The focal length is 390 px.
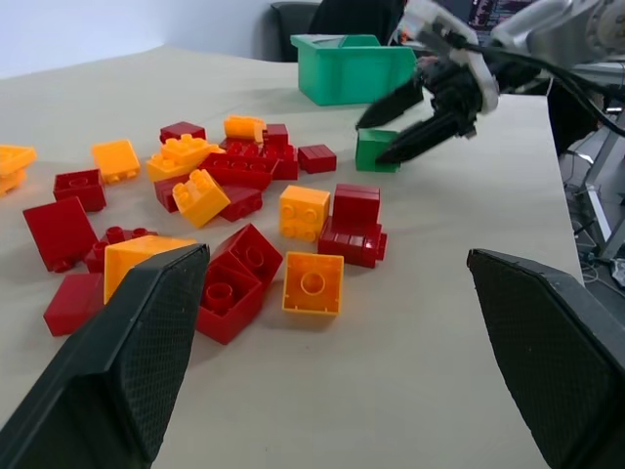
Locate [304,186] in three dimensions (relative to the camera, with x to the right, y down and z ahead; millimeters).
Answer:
(-7, -41, 327)

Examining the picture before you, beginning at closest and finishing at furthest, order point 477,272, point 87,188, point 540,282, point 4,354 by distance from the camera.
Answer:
point 540,282 → point 477,272 → point 4,354 → point 87,188

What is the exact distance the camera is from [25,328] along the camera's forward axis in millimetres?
191

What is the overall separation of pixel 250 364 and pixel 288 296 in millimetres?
39

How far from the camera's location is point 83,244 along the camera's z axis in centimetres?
22.5

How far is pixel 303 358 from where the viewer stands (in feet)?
0.60

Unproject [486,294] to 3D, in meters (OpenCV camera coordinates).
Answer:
(0.043, 0.015, 0.095)

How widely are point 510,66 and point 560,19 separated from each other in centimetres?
5.2

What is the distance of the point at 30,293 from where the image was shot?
21.3 centimetres

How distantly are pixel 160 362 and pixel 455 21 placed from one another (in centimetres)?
32.1

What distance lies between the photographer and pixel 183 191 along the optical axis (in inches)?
10.28

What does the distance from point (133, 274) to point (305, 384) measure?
4.60 inches

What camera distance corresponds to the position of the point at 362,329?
0.659ft

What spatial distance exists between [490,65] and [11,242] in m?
0.38

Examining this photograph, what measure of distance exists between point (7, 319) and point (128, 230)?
0.09 metres

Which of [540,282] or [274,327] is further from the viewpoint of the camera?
[274,327]

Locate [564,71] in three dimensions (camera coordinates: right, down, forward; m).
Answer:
(0.192, -0.124, 0.291)

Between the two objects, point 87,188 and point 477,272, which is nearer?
point 477,272

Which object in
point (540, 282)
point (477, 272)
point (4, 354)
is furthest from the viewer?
point (4, 354)

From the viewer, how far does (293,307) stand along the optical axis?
0.20 m

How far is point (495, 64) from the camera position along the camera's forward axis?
0.31 metres

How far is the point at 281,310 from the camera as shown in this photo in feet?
0.69

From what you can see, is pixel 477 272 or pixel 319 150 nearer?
pixel 477 272
